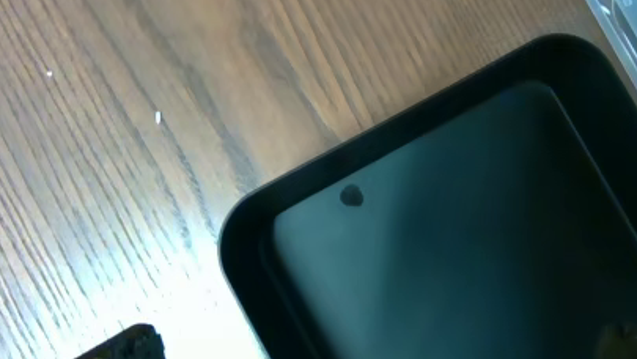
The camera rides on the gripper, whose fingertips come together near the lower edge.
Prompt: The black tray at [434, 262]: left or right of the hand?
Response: Right.

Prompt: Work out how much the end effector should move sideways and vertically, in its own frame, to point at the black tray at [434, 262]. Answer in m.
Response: 0.029m right, 0.078m down.

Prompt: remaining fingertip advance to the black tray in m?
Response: 0.133m.

